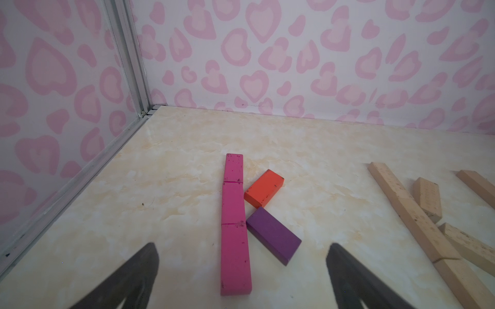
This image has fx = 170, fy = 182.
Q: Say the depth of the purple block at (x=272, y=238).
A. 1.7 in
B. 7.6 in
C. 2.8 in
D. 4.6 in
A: B
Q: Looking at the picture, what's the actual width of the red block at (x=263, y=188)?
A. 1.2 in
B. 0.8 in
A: A
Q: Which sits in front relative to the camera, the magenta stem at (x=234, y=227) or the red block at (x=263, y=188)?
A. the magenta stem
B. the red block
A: A
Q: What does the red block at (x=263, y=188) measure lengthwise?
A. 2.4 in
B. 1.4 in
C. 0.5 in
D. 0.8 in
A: A
